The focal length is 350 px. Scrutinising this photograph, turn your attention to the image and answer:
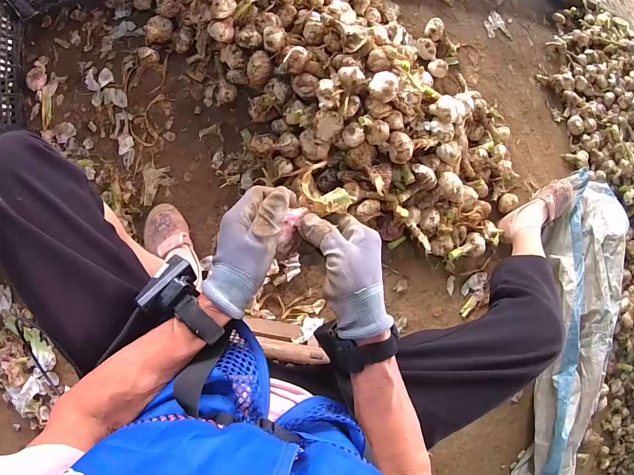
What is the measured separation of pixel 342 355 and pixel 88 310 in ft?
0.854

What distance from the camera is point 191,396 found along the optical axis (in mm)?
261

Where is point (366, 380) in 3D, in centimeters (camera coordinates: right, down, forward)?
(5.3, 14.6, 33.1)

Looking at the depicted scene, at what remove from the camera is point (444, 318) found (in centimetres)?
72.0

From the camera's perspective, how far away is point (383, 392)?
322mm

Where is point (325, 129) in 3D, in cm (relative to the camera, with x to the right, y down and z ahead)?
(1.8, -18.3, 57.3)

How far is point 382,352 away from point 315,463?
0.508 feet

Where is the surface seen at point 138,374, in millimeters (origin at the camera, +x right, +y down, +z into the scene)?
(-163, 131, 274)

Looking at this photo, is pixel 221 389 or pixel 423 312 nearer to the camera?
pixel 221 389

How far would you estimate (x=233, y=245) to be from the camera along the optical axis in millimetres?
318

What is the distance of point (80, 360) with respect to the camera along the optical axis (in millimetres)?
284

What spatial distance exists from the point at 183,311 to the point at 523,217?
70.9 cm

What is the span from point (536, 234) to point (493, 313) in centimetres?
31.9

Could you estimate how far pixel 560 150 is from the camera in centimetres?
83.3

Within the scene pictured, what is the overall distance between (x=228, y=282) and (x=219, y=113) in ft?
1.519

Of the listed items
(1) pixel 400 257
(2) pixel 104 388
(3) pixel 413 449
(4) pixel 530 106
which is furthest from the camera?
(4) pixel 530 106

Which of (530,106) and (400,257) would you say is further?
(530,106)

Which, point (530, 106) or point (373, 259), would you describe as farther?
point (530, 106)

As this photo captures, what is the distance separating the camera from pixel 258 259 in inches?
12.57

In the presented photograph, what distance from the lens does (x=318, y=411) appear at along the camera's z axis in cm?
30.9

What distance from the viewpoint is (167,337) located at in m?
0.294

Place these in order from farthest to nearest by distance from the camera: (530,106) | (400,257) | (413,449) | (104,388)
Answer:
(530,106)
(400,257)
(413,449)
(104,388)

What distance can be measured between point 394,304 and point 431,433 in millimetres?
349
